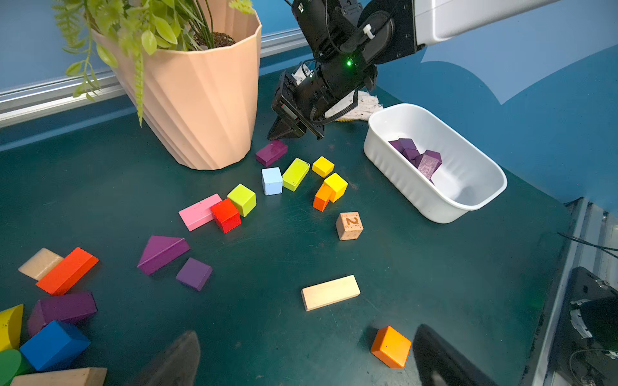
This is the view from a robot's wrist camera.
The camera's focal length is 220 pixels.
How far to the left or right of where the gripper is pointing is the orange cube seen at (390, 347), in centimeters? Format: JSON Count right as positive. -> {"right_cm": 9.7}
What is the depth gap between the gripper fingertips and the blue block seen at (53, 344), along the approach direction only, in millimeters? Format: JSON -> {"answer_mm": 66}
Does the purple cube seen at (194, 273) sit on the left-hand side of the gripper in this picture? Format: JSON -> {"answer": true}
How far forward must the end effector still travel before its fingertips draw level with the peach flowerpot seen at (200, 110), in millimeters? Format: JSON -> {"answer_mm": 233}
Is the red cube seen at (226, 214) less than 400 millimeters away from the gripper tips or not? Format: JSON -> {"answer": true}
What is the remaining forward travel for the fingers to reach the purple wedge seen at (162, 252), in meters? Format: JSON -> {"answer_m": 0.152}
